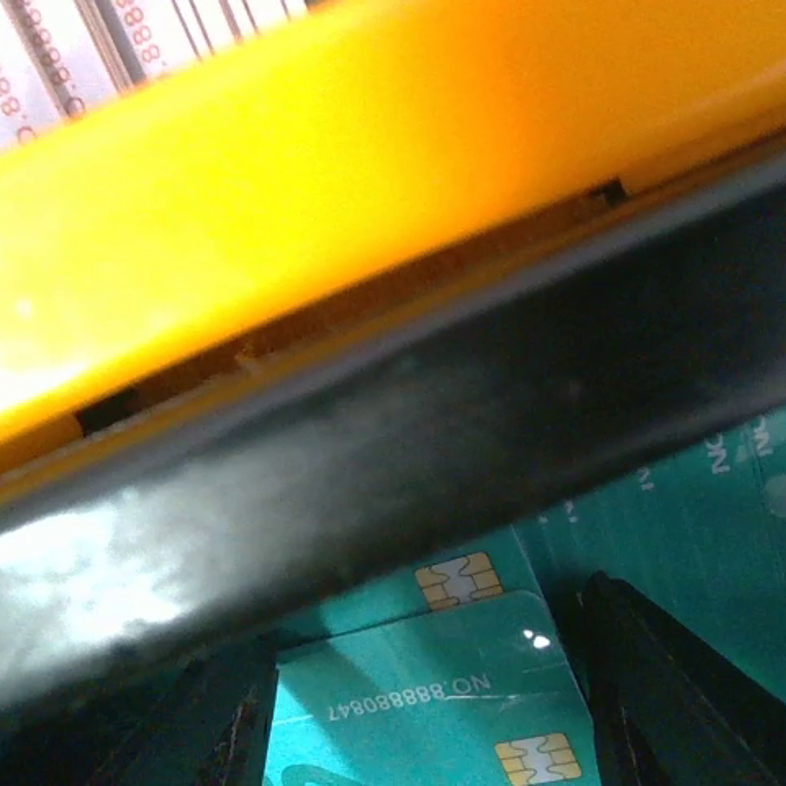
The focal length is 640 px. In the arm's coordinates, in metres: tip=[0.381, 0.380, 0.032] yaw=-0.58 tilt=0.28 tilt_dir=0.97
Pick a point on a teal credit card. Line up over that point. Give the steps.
Teal credit card: at (462, 695)
Going straight down, the gripper lands at: (429, 615)
Offset right in the picture ≈ 0.005 m
Offset up in the picture ≈ -0.013 m
Picture right, in the arm's axes = (cos(yaw), sin(yaw)) = (cos(-0.58), sin(-0.58)) = (0.836, -0.548)
Picture up, in the arm's axes = (-sin(yaw), cos(yaw)) = (0.548, 0.836)
Move = offset right × picture right + offset up × picture up = 0.005 × (0.836, -0.548) + (-0.013) × (0.548, 0.836) = (-0.003, -0.014) m
Target = tip + move = (0.381, 0.380) + (-0.003, -0.014) = (0.378, 0.366) m
Length of the move = √((-0.003)² + (-0.014)²) = 0.014 m
Lined up already (within 0.02 m)? 0.014 < 0.02, so yes
